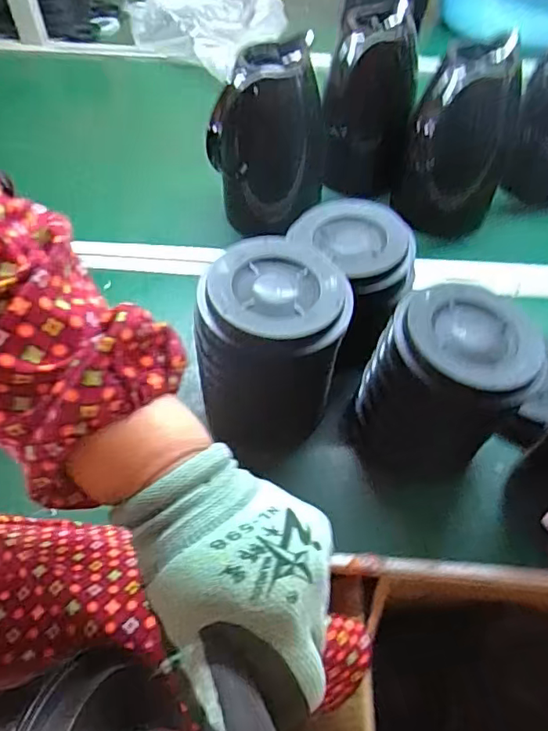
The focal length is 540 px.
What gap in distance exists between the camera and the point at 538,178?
73.9cm

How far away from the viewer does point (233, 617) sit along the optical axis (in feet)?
0.701

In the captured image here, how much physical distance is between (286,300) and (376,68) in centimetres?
38.7

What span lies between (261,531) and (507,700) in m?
0.424

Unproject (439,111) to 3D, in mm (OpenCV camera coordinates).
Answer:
(180, -275, 584)

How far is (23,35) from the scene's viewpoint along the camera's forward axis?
1.058 m

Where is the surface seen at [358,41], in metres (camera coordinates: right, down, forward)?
(0.096, -0.368, 0.613)

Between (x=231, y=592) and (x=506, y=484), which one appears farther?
(x=506, y=484)

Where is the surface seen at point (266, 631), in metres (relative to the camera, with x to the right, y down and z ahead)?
(-0.003, 0.104, 0.211)

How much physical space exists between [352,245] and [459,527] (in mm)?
276

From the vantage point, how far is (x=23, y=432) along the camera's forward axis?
9.05 inches

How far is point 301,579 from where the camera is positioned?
222mm

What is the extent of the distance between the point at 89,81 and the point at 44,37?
5.63 inches

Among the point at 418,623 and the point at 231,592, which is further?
the point at 418,623

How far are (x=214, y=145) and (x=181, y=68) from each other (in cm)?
47.1

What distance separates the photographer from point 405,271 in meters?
0.498

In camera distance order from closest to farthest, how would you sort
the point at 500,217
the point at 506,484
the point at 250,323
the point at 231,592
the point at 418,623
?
the point at 231,592 → the point at 250,323 → the point at 506,484 → the point at 418,623 → the point at 500,217

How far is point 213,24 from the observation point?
932 mm

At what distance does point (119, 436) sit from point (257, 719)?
0.126m

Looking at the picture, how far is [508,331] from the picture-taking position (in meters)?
0.437

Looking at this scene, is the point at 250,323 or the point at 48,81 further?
the point at 48,81

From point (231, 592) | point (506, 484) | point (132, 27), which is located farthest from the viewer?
point (132, 27)

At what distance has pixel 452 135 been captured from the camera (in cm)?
61.4
